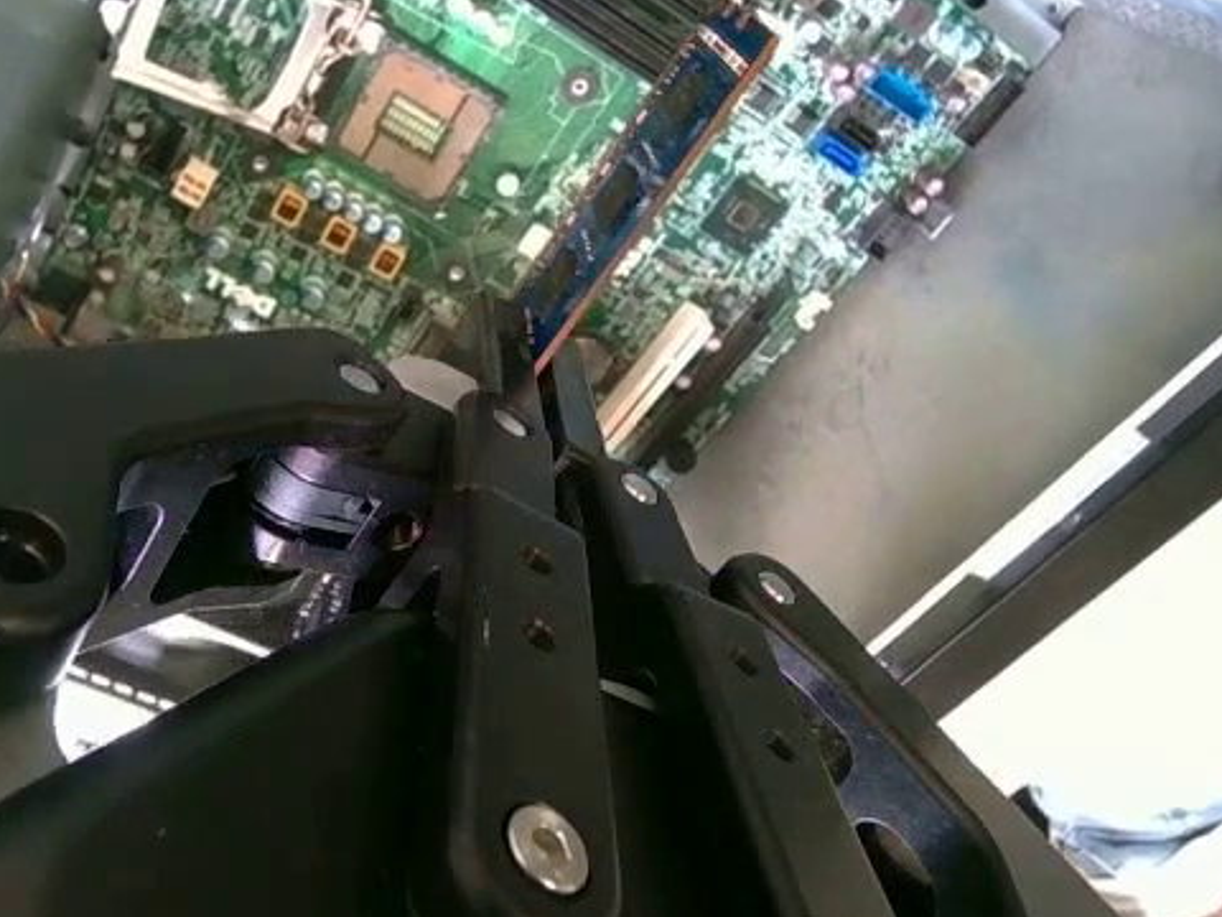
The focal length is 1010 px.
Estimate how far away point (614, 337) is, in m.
0.364
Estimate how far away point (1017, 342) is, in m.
0.276
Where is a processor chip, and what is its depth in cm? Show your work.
Position in the image: (418, 120)
Edge pixels: (363, 91), (470, 156)
Size in the image = sqrt((470 - 363)**2 + (156 - 91)**2) = 125 px
True size ~ 3.9 cm
Depth = focal length * true size / size in the image = 1010 * 3.9 / 125 = 31.5 cm
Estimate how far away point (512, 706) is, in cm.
7.3
